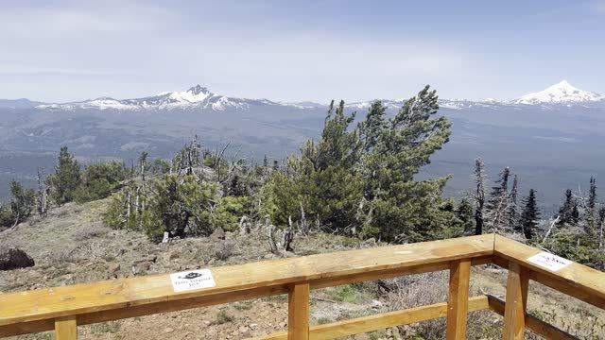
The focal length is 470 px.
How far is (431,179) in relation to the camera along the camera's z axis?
3228 centimetres

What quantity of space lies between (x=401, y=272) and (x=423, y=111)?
34113 mm

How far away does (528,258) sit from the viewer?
306 centimetres

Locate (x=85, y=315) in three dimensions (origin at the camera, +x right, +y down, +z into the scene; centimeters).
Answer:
(-105, 71, 228)

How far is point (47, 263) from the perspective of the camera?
1391 cm

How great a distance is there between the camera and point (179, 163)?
106 feet

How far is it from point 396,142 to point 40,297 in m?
32.4

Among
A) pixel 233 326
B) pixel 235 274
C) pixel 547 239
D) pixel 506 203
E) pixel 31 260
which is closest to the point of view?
pixel 235 274

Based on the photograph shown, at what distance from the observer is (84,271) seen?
11.8m

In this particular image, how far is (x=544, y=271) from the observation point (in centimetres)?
292

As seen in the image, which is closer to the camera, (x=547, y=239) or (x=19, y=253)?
(x=19, y=253)

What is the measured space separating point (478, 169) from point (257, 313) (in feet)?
87.8

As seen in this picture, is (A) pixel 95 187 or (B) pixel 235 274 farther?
(A) pixel 95 187

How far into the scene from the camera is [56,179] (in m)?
50.4

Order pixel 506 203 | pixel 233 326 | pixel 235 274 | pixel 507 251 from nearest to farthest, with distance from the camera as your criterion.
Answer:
pixel 235 274, pixel 507 251, pixel 233 326, pixel 506 203

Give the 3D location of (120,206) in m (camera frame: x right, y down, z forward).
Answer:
(-12.40, 2.48, 32.12)

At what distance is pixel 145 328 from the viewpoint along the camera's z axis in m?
7.29

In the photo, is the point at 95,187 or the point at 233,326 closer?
the point at 233,326

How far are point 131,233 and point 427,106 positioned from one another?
23.1 meters

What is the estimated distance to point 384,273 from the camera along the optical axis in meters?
3.02

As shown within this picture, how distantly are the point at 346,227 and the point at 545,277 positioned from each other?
24200 millimetres

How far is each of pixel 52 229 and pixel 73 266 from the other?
24800mm

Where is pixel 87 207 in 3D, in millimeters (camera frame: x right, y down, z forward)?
(-18839, 3271, 41312)
